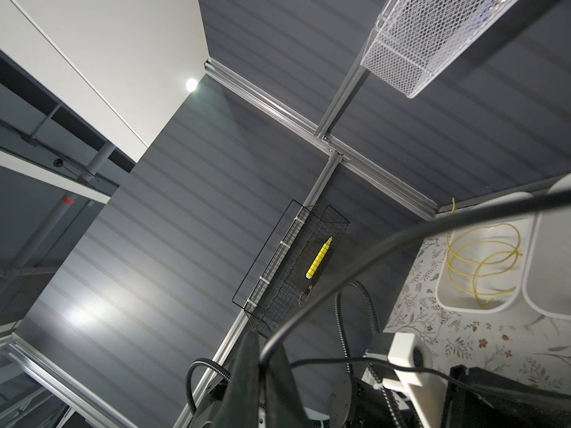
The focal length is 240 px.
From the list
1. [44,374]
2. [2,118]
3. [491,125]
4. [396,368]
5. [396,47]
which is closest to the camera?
[396,368]

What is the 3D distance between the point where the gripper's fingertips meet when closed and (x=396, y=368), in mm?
184

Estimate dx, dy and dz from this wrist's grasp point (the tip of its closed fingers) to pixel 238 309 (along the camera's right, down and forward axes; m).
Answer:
(-0.140, 0.230, 0.651)

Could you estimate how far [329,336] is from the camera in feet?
2.57

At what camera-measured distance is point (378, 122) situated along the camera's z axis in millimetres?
693

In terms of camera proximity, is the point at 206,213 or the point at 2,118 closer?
the point at 206,213

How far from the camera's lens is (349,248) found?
0.83 metres

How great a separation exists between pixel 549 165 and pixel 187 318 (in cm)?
95.6

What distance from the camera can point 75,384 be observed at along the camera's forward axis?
0.64 meters

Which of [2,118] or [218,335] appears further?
[2,118]

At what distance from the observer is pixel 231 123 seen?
2.756 ft

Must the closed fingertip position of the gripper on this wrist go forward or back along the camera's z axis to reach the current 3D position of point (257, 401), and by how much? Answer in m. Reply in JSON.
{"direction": "back", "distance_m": 0.033}

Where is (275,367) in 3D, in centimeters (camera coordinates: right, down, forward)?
(-0.3, 4.3, 7.3)

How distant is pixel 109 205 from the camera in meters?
0.73

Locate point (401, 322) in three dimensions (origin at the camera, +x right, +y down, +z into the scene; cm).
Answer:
(31.5, 27.9, 69.9)

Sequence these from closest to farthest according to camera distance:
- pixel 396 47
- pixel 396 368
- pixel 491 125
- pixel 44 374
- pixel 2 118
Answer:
pixel 396 368 → pixel 396 47 → pixel 491 125 → pixel 44 374 → pixel 2 118

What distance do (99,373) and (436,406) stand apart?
837 mm

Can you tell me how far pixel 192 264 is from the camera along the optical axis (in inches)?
29.28

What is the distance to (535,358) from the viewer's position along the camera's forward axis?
1.339 feet

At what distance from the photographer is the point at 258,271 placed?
2.535 feet

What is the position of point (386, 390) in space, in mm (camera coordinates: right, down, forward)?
(113, 189, 290)

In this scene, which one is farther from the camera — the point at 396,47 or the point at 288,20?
the point at 288,20

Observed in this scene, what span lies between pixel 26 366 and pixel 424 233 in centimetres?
103.3

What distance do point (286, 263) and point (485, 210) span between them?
2.400 ft

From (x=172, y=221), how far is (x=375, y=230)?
68.5 centimetres

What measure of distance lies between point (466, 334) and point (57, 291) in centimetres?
105.7

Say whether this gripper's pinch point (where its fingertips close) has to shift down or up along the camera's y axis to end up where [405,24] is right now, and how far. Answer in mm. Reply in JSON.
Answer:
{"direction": "up", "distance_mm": 288}
